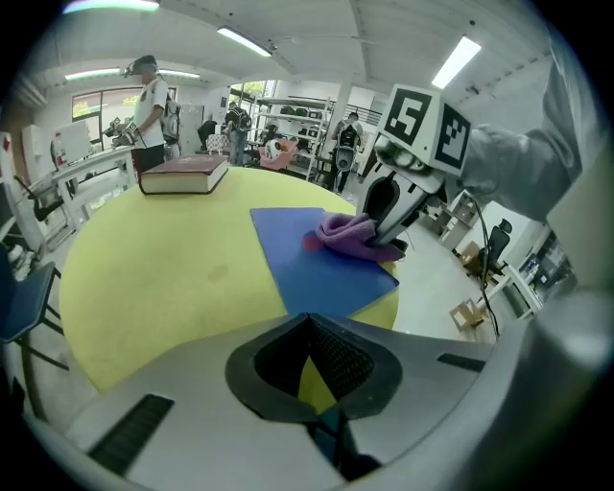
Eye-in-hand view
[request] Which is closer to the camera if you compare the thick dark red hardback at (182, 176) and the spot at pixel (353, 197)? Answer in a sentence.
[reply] Looking at the thick dark red hardback at (182, 176) and the spot at pixel (353, 197), what sits nearer the lens is the thick dark red hardback at (182, 176).
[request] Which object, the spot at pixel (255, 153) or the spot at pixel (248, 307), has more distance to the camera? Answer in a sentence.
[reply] Of the spot at pixel (255, 153) and the spot at pixel (248, 307), the one with the larger depth is the spot at pixel (255, 153).
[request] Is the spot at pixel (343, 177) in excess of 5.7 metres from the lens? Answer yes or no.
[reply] no
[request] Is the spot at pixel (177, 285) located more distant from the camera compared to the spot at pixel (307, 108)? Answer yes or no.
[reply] no
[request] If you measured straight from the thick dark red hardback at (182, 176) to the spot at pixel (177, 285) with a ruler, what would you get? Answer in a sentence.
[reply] The distance from the thick dark red hardback at (182, 176) to the spot at pixel (177, 285) is 0.23 metres.
